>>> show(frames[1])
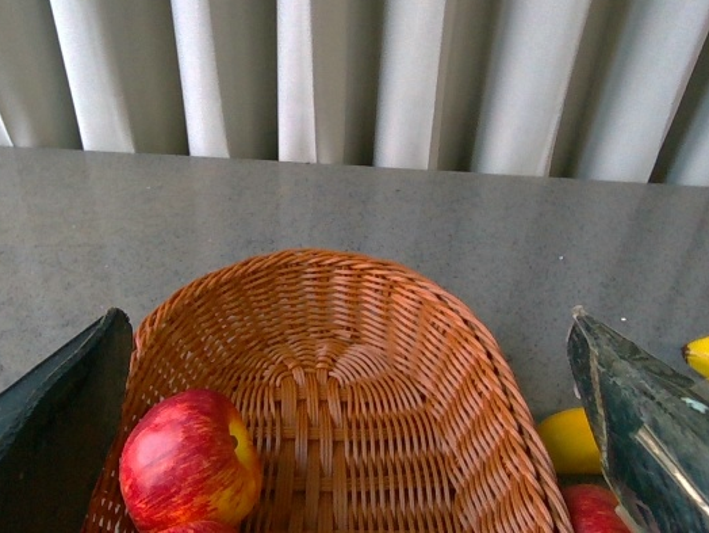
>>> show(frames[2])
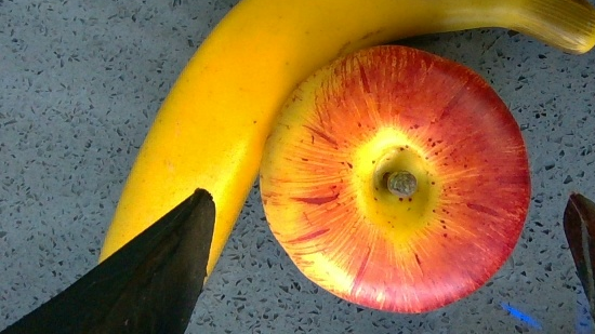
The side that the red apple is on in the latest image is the right.
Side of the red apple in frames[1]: left.
